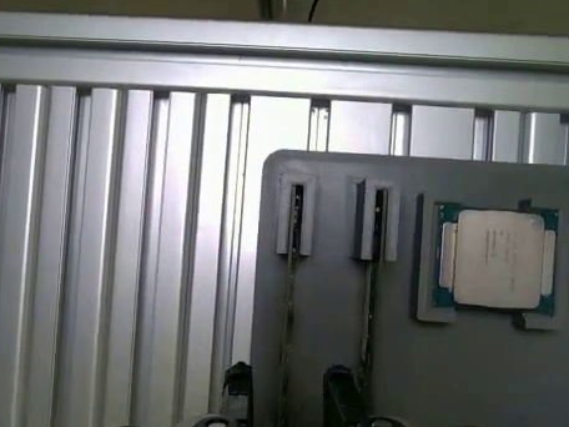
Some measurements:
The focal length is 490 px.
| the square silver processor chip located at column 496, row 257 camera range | 21cm |
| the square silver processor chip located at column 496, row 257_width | 4cm |
